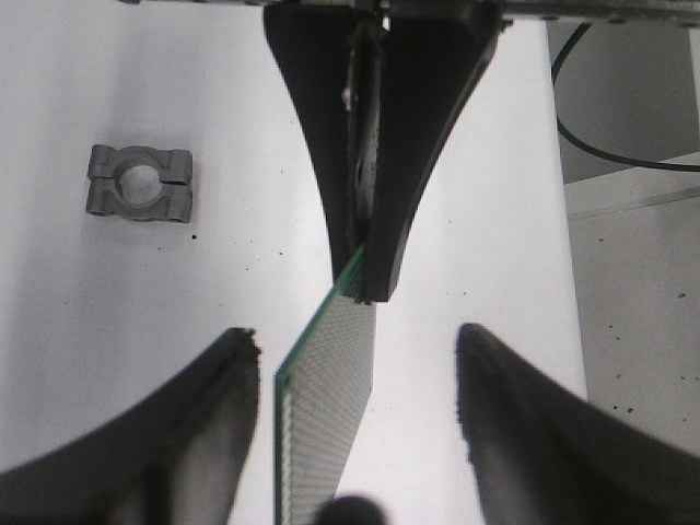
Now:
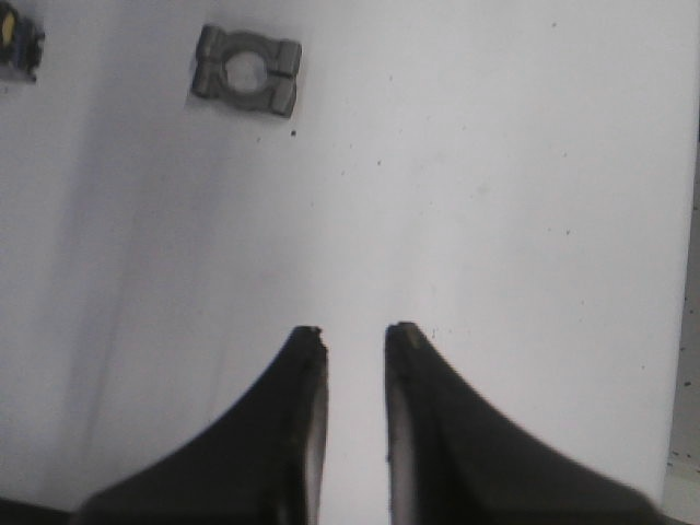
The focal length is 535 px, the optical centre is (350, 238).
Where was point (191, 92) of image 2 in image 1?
[87, 212]
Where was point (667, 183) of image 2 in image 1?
[545, 234]
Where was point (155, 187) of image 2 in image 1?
[58, 311]
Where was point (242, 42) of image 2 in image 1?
[132, 156]
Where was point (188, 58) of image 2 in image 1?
[80, 179]
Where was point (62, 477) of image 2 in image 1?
out of view
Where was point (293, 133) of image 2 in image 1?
[194, 237]
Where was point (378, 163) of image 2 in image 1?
[281, 253]
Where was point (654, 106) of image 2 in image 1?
[521, 167]
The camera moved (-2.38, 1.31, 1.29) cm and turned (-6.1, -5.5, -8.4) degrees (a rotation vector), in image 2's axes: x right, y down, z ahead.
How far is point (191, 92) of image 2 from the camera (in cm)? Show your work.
Match in image 1: (87, 212)
Lens distortion: small
Corrected for the turn = (87, 212) rotated by (6.1, 5.5, 8.4) degrees = (155, 123)
Shift in x = 155 - 191 = -36 px
Pixels from centre = 155 - 350 = -195 px
Depth = (focal length * move right - pixels from centre * move ahead) / shift = (535 * (-2.38) - (-195) * 1.29) / (-36) = (-1273.3 - (-251.55)) / (-36) = -1021.75 / (-36) = 28.4 cm
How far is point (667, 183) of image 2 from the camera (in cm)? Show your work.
Match in image 1: (545, 234)
Lens distortion: small
Corrected for the turn = (545, 234) rotated by (6.1, 5.5, 8.4) degrees = (609, 209)
Shift in x = 609 - 667 = -58 px
Pixels from centre = 609 - 350 = 259 px
Depth = (focal length * move right - pixels from centre * move ahead) / shift = (535 * (-2.38) - 259 * 1.29) / (-58) = (-1273.3 - 334.11) / (-58) = -1607.41 / (-58) = 27.7 cm
